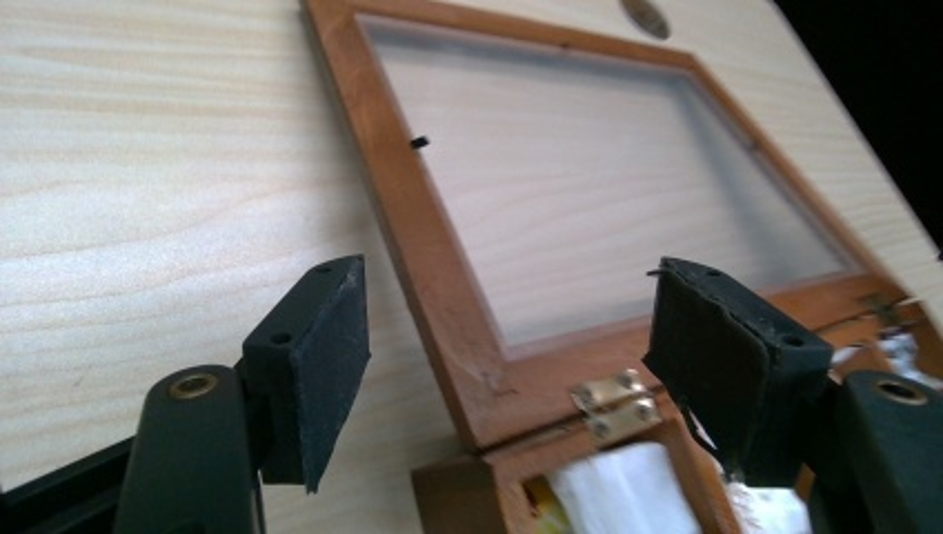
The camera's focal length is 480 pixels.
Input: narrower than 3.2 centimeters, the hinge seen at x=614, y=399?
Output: Yes
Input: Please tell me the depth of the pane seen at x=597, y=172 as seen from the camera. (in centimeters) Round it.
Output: Depth: 25 centimeters.
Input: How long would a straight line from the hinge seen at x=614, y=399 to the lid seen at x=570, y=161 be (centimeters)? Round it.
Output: About 15 centimeters apart.
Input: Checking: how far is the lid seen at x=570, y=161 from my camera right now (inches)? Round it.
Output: Approximately 10 inches.
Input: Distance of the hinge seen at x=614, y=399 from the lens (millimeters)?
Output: Looks like 131 millimeters.
